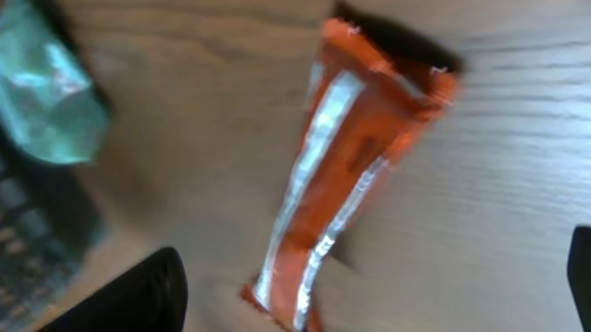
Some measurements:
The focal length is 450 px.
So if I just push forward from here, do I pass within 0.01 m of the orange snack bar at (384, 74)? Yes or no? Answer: No
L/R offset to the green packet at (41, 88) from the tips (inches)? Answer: For the green packet at (41, 88): 8.1 in left.
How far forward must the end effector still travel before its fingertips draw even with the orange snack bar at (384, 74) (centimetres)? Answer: Looks like 6.6 cm.
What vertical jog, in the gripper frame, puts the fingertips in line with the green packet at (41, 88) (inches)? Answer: Go 1.4 in down.
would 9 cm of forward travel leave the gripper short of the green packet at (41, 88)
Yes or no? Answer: Yes
